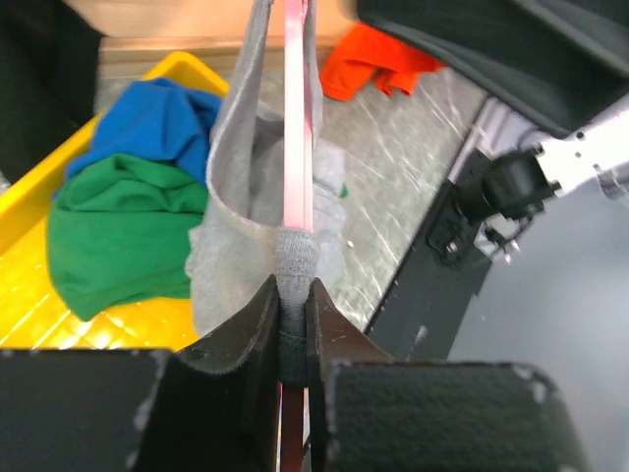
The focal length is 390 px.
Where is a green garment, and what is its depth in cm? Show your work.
Position in the image: (121, 220)
Opposite edges: (109, 305), (138, 157)
Span in pixels = sqrt((138 - 109)^2 + (305 - 157)^2) = 151 px
Physical span ≈ 14.4 cm
Distance from the camera = focal length * physical span / span in pixels = 390 * 14.4 / 151 = 37.2 cm
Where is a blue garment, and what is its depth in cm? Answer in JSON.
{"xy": [160, 120], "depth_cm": 35.0}
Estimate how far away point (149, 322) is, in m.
0.399
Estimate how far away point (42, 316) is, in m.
0.368
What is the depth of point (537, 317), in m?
0.586
